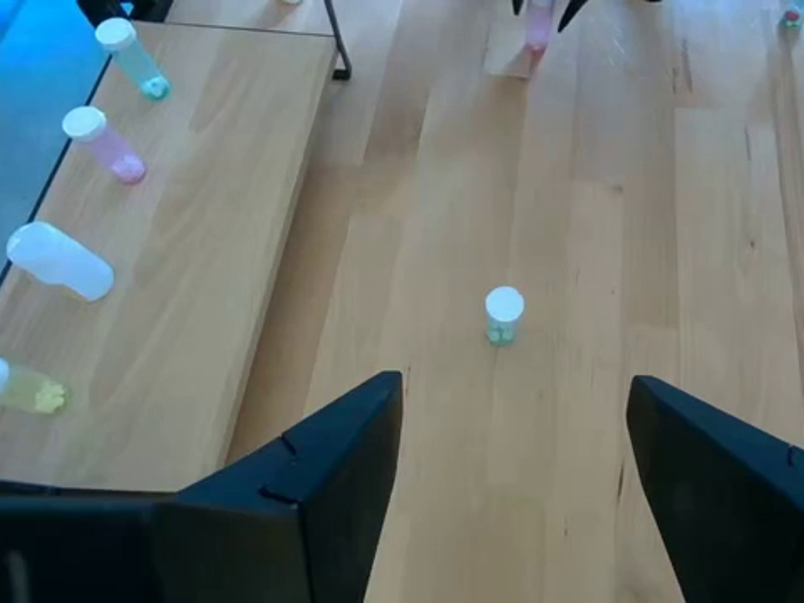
Looking at the image, the white bottle seen at [46, 252] is positioned relative to the pink bottle seen at [86, 126] in this vertical direction: down.
Considering only the image's vertical axis, the way the white bottle seen at [46, 252] lies from the table bottle seen at [116, 32] is down.
Horizontal centring requires the white bottle seen at [46, 252] to move toward the right.
